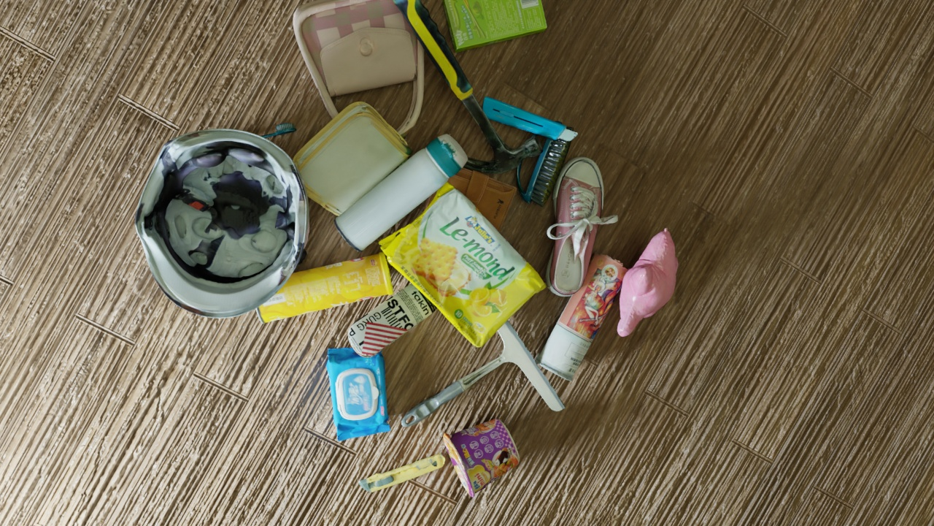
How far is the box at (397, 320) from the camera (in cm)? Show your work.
Edges: (352, 348), (424, 296)
Actual span: about 14.3 cm
Span in pixels = sqrt((424 - 352)^2 + (348 - 296)^2) = 89 px
Focal length: about 670 px
Distance from the camera = focal length * actual span / span in pixels = 670 * 14.3 / 89 = 107.7 cm
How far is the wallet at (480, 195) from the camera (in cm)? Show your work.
Edges: (448, 179), (501, 227)
Actual span: about 11.7 cm
Span in pixels = sqrt((501 - 448)^2 + (227 - 179)^2) = 72 px
Distance from the camera = focal length * actual span / span in pixels = 670 * 11.7 / 72 = 108.9 cm
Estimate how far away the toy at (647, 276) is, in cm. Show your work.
Edges: (666, 228), (620, 336)
Actual span: about 19.4 cm
Span in pixels = sqrt((666 - 620)^2 + (336 - 228)^2) = 117 px
Distance from the camera = focal length * actual span / span in pixels = 670 * 19.4 / 117 = 111.1 cm
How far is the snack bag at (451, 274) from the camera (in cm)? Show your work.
Edges: (417, 216), (510, 317)
Actual span: about 22.0 cm
Span in pixels = sqrt((510 - 417)^2 + (317 - 216)^2) = 137 px
Distance from the camera = focal length * actual span / span in pixels = 670 * 22.0 / 137 = 107.6 cm
